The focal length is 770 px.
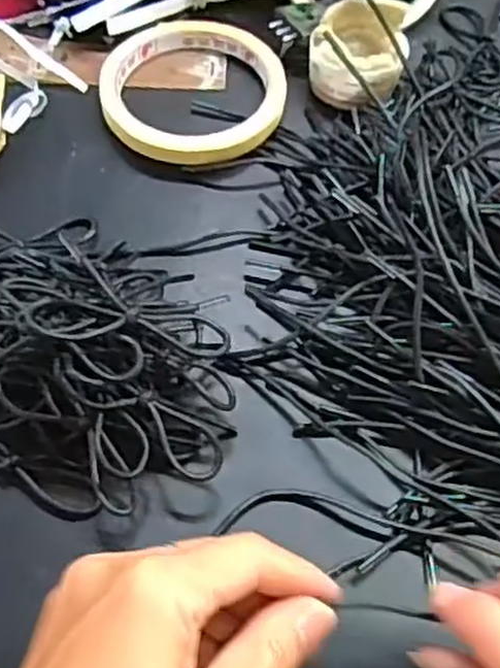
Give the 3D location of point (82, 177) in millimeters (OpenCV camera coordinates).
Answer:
(-83, -77, 381)

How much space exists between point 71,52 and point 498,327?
0.875ft

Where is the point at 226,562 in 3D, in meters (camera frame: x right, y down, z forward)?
(-0.007, 0.067, 0.225)

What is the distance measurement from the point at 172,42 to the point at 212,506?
252mm

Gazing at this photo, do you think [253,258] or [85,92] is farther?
[85,92]

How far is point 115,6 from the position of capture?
1.343 ft

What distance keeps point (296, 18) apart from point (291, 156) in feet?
0.26

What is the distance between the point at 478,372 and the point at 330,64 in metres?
0.18

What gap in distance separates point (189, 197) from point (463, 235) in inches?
5.22

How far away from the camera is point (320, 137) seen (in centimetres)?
39.5

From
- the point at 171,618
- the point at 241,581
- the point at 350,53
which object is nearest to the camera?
the point at 171,618

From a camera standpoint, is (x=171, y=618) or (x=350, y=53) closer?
(x=171, y=618)

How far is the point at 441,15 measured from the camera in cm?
44.0

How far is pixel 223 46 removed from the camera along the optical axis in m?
0.42

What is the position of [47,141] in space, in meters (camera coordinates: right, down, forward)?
(-0.102, -0.097, 0.389)

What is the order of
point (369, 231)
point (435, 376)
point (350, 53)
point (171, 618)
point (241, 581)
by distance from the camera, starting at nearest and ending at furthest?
point (171, 618), point (241, 581), point (435, 376), point (369, 231), point (350, 53)

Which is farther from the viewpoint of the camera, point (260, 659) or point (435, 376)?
point (435, 376)

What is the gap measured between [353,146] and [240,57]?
8.4 centimetres

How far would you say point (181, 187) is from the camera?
15.03 inches

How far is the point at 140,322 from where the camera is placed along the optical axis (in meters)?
0.29

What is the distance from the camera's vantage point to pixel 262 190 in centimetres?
38.1

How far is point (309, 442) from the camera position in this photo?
32.8 cm

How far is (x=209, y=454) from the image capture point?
31.9cm
